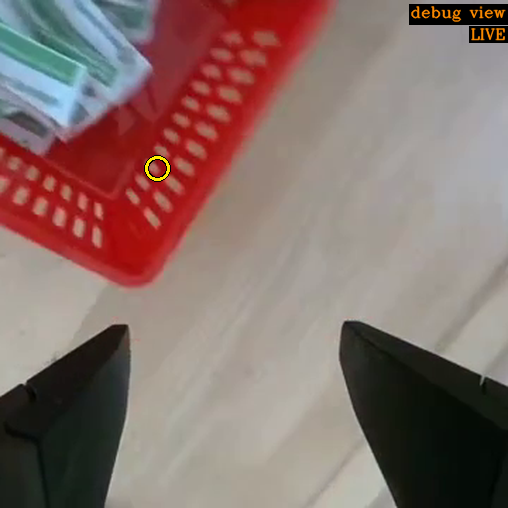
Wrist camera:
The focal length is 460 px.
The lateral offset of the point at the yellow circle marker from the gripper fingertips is 2.3 centimeters left.
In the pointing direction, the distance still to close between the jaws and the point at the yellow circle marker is 7.7 centimeters.
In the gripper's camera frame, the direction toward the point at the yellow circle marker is up.
